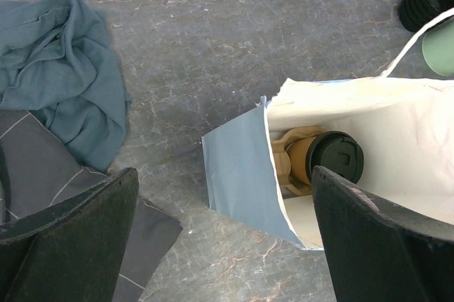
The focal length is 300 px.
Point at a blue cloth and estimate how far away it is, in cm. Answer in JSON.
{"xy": [27, 52], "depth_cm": 32.8}
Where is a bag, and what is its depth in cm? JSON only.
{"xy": [422, 123], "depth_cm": 33.1}
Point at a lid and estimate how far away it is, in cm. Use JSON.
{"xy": [334, 152], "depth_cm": 39.1}
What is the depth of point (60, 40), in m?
0.355
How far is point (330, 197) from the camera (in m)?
0.121
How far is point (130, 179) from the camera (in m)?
0.136
